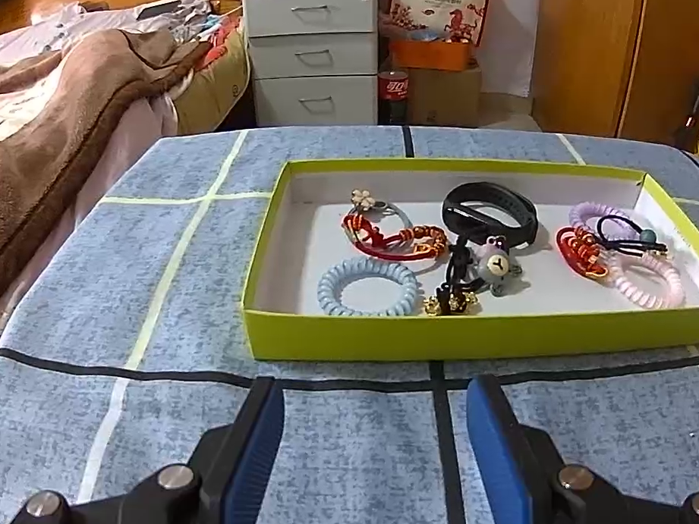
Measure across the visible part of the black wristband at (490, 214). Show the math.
Real size ≈ 6.2 cm
Edges: (443, 207), (537, 221)
Size in pixels = √((537 − 443)² + (221 − 207)²) = 95 px
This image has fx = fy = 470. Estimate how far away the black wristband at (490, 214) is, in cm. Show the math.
Distance from the camera = focal length × real size / size in pixels = 470 × 6.2 / 95 = 30.7 cm
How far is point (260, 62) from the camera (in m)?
1.274
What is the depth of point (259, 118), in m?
1.400
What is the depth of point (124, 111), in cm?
67.4
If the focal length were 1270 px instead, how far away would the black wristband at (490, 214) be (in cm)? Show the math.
Distance from the camera = focal length × real size / size in pixels = 1270 × 6.2 / 95 = 82.9 cm
